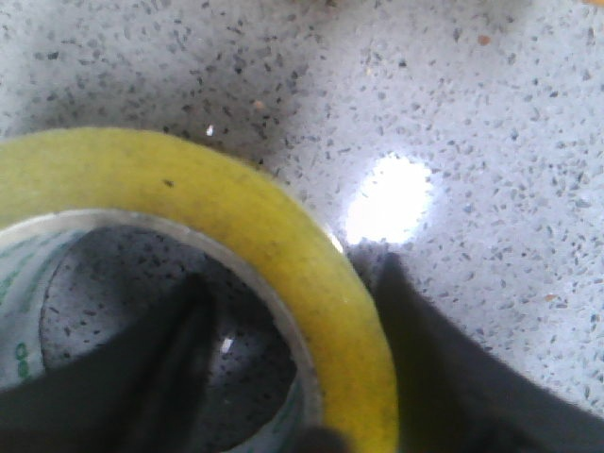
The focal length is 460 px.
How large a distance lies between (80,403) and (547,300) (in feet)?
0.41

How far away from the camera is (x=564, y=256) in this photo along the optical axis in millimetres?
134

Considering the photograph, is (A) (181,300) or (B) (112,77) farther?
(B) (112,77)

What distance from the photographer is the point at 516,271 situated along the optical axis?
13.4cm

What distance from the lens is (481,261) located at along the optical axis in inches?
5.28

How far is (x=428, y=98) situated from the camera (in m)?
0.13

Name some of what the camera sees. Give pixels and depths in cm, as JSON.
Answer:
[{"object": "roll", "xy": [283, 236], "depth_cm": 8.5}]

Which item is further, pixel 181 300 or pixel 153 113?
pixel 153 113

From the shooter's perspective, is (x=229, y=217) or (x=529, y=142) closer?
(x=229, y=217)

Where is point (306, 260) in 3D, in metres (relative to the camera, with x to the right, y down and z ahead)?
(0.001, 0.010, 0.085)

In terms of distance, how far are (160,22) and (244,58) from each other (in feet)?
0.08

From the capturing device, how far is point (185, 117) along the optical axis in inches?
5.15

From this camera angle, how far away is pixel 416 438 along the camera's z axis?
84 millimetres

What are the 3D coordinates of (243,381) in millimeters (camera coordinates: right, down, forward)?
(-17, 52, 136)

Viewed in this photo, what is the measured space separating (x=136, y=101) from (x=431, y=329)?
0.321 feet

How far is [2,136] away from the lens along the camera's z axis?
131mm

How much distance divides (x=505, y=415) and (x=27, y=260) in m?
0.10

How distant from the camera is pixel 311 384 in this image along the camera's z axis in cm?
8.7
